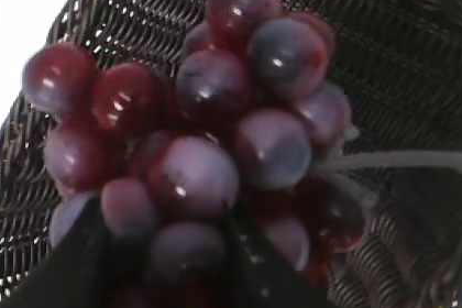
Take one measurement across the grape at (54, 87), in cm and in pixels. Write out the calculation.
Actual size ≈ 1.9 cm
Endpoints: (47, 112), (69, 43)
Size in the image = √((69 - 47)² + (112 - 43)²) = 72 px
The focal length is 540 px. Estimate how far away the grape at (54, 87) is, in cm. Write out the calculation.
Distance from the camera = focal length · actual size / size in the image = 540 · 1.9 / 72 = 14.2 cm
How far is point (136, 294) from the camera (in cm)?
9.9
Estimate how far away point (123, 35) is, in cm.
29.9
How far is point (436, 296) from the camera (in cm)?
19.9
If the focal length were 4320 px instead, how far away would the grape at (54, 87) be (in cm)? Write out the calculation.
Distance from the camera = focal length · actual size / size in the image = 4320 · 1.9 / 72 = 114.0 cm
